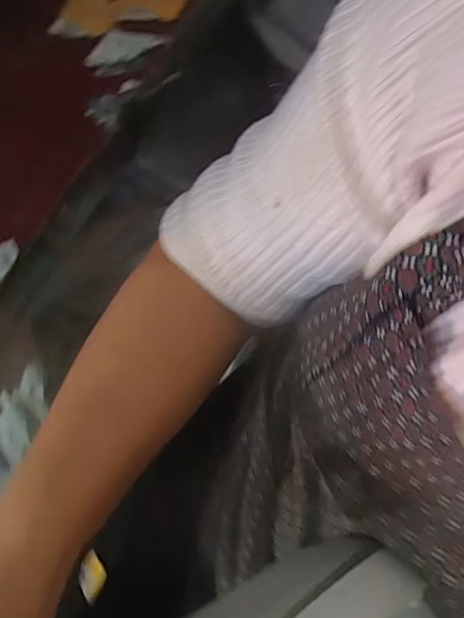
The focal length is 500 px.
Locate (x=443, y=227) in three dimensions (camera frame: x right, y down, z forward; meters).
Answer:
(0.081, -0.031, 0.194)

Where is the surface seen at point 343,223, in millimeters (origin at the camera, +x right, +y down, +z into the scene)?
(52, -40, 232)

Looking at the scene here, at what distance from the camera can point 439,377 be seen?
0.216m

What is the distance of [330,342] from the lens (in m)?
0.263

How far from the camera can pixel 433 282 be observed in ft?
0.671

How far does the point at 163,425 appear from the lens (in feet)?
0.961

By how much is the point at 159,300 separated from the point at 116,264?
1.326 feet

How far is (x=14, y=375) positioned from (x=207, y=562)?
24.8 cm

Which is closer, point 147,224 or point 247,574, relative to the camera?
point 247,574

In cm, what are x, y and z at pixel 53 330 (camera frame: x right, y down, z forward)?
(-25.2, 3.0, 70.9)

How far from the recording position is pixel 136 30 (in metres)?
0.591

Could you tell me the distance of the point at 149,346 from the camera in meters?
0.289

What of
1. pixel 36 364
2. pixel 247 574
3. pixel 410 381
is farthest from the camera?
pixel 36 364

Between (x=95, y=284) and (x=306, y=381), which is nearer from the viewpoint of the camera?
(x=306, y=381)

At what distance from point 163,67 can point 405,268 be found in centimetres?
48.8

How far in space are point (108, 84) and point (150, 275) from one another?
338mm

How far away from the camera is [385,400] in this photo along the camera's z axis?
0.238 m

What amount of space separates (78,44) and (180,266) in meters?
0.404

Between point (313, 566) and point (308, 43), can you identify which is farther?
point (308, 43)

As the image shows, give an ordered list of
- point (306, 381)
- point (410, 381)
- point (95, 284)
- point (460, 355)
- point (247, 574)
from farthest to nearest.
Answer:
1. point (95, 284)
2. point (247, 574)
3. point (306, 381)
4. point (410, 381)
5. point (460, 355)

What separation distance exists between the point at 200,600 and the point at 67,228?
1.151ft

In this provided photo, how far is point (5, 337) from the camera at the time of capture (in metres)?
0.451

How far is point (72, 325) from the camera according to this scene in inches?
28.21
